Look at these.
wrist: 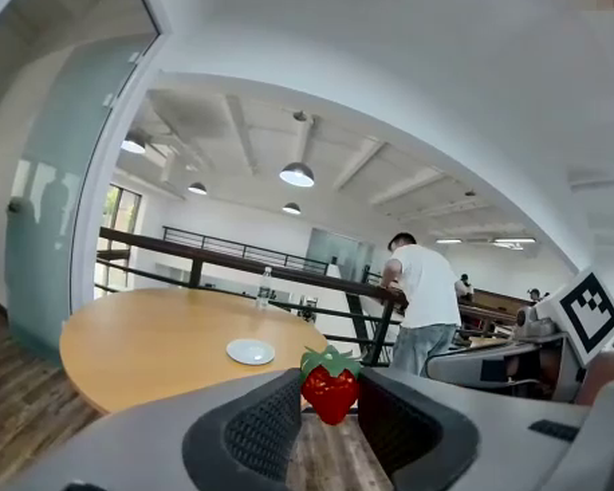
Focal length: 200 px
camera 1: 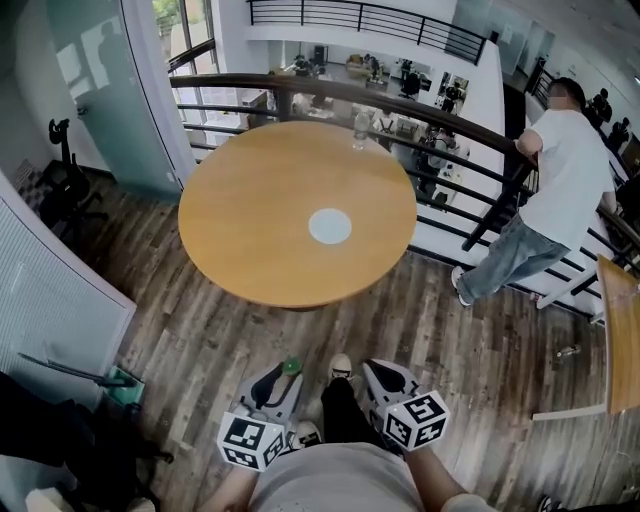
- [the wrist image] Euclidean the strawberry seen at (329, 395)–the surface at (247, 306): 1.1 m
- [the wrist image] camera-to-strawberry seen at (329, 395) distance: 0.1 m
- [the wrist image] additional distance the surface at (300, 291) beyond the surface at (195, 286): 5.4 m
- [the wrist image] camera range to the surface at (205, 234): 6.7 m
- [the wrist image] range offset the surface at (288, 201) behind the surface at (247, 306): 5.9 m
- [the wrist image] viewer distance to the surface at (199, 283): 1.2 m
